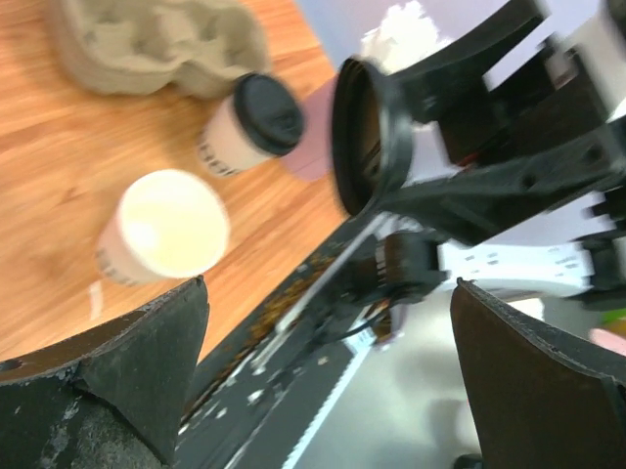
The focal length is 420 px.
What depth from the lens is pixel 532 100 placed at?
10.07 inches

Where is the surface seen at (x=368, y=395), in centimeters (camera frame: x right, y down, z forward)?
(7.7, 22.3, 58.0)

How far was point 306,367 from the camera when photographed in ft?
1.715

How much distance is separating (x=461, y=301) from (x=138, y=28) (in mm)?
446

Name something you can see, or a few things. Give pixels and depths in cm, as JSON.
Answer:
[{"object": "cardboard cup carrier", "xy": [155, 39], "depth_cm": 43.5}]

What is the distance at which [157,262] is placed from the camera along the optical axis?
1.067ft

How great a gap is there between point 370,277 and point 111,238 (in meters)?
0.337

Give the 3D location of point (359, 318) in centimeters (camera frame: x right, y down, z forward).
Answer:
(6.8, 12.1, 61.1)

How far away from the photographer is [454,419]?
2.294ft

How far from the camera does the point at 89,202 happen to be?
0.410m

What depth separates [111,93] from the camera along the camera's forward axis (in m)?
0.412

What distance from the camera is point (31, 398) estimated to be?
6.2 cm

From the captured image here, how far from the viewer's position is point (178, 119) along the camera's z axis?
50.3 centimetres

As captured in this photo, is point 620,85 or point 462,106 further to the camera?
point 462,106

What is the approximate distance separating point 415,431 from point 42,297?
0.521 metres

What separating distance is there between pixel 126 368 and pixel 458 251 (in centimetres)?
48.6

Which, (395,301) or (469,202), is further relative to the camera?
(395,301)

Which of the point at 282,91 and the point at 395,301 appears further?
the point at 395,301
